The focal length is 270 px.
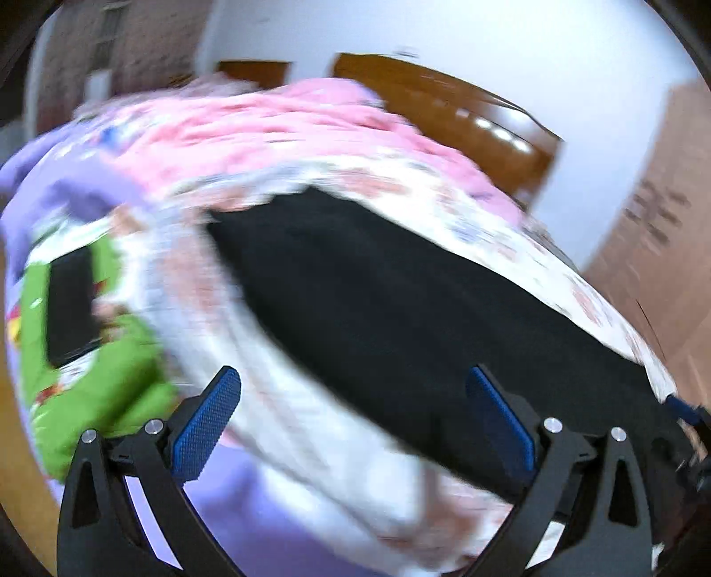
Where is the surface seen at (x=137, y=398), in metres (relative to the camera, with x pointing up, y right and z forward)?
(-0.081, -0.168, 0.150)

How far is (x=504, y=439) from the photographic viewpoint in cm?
7.2

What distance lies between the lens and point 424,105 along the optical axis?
1.50 m

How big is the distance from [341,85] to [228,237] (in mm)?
1720

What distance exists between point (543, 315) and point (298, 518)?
30.5cm

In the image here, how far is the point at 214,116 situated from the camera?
1.940ft

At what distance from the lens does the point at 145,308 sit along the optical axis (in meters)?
0.18

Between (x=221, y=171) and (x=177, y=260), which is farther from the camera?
(x=221, y=171)

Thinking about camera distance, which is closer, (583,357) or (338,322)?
(338,322)

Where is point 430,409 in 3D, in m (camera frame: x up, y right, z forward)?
(-0.075, 0.049, 0.162)

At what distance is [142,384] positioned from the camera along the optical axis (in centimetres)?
15.5

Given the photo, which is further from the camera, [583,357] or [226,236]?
[583,357]

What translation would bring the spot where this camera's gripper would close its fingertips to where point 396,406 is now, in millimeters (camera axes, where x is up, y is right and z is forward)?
(-37, 26, 31)

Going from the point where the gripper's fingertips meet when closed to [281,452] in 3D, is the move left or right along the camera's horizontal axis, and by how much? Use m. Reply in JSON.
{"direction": "left", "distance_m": 0.045}

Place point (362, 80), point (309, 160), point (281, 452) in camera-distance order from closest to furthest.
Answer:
point (281, 452)
point (309, 160)
point (362, 80)

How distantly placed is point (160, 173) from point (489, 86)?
1968 mm

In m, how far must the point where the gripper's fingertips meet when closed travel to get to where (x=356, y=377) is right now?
0.04

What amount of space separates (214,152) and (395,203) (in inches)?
14.60

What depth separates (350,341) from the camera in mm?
177

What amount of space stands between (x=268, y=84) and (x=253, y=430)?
3.19 metres

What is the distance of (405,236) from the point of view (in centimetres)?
27.3

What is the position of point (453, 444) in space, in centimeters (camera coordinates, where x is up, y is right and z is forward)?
(-9.7, 6.3, 15.0)

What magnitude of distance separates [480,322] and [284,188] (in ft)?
0.89

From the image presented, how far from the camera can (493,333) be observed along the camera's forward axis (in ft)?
0.74

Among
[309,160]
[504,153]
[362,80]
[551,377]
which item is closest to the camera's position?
[551,377]

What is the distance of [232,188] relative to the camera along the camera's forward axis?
0.873ft

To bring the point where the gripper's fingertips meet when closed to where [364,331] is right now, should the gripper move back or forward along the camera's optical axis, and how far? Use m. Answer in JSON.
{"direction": "forward", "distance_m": 0.054}
